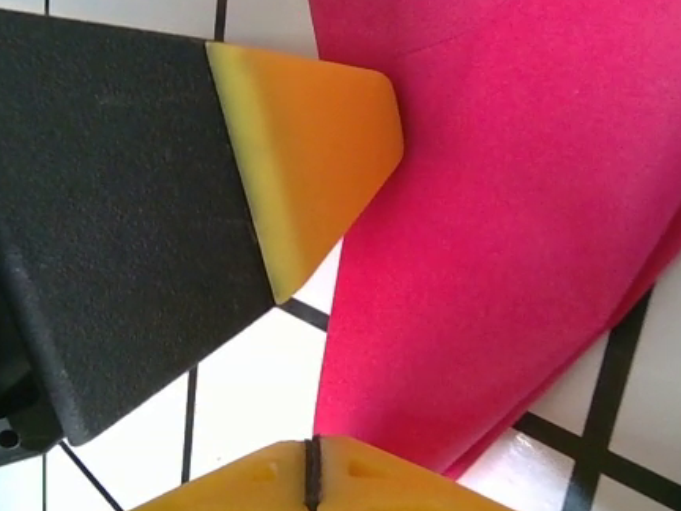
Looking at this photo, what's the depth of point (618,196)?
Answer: 87 millimeters.
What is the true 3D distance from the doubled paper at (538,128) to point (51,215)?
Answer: 68 millimeters.
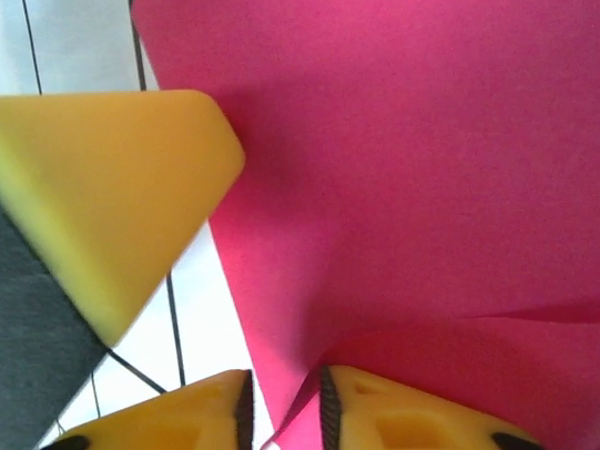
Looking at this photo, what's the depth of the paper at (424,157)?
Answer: 72 millimeters.
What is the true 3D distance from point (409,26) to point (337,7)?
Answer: 15 millimeters.
